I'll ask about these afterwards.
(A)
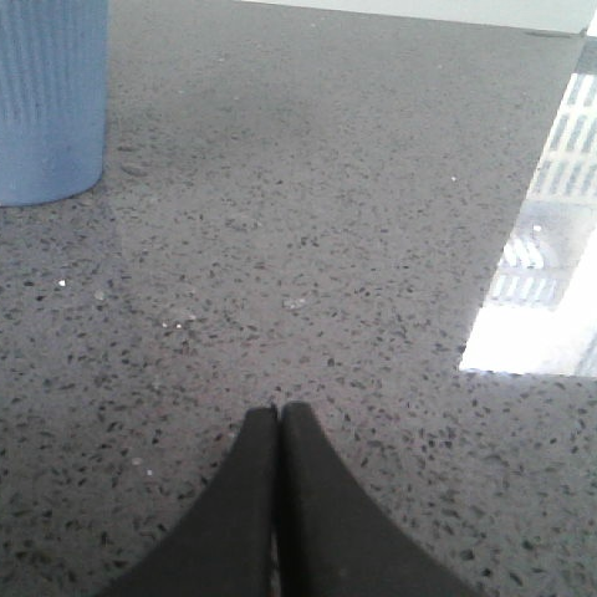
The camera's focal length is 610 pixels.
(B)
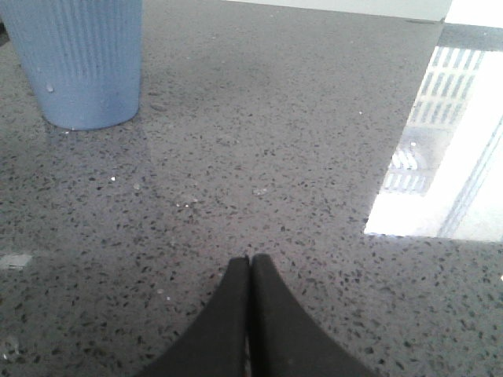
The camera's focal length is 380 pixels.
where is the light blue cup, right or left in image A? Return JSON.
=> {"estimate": "left"}
